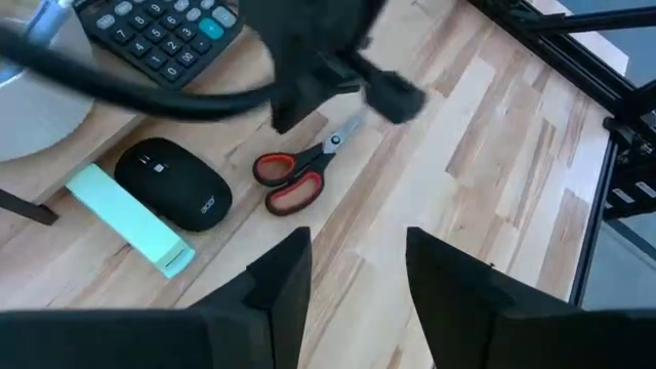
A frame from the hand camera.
Query: To bring the mint green bar within the gripper's grasp, should the gripper travel toward the camera image's right side?
Result: No
Query: To bring the mint green bar to the middle of the view, should the viewport pan left or right?
Result: Left
Query: Seen from the camera, to align the gripper with the black computer mouse, should I move the gripper left or right?
Result: Left
